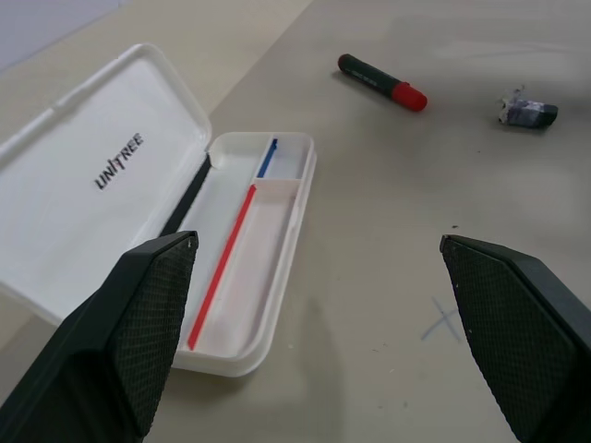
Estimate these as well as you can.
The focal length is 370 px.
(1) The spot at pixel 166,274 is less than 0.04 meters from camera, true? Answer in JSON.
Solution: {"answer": false}
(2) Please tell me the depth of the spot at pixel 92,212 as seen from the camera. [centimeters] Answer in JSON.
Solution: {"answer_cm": 20.1}
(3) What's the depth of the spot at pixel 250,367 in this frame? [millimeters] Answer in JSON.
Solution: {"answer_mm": 190}
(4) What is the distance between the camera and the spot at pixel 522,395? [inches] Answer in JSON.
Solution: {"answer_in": 2.7}
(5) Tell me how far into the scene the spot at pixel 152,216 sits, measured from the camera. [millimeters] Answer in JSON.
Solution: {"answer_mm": 240}
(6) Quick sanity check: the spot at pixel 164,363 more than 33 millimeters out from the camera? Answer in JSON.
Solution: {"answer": true}
